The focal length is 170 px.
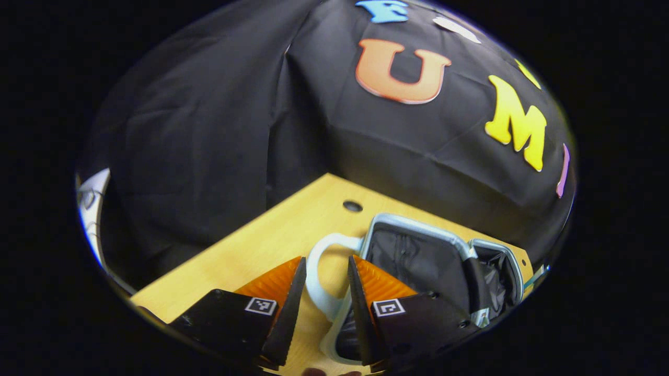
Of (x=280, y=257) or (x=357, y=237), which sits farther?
(x=357, y=237)

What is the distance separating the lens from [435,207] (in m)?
0.43

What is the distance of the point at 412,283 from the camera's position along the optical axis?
0.16 meters

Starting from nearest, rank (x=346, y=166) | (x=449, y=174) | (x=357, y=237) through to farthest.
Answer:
(x=357, y=237) → (x=449, y=174) → (x=346, y=166)

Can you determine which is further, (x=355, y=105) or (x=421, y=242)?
(x=355, y=105)

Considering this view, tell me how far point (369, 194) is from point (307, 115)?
0.33 m

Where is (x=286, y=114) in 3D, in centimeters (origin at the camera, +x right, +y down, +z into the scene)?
(-14.7, -26.7, 45.1)

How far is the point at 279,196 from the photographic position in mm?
588

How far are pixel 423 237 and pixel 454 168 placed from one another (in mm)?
270

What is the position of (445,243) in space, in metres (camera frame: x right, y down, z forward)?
(0.206, 0.114, 0.242)

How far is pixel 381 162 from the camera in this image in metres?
0.45

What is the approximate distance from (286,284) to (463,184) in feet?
1.63

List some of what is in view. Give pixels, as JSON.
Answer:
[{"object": "pale handle", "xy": [316, 277]}]

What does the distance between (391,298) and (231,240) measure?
21.3 centimetres

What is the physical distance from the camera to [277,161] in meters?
0.52

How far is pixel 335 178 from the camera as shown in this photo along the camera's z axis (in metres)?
0.48

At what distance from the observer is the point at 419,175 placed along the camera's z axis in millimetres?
416

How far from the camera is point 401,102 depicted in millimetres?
364
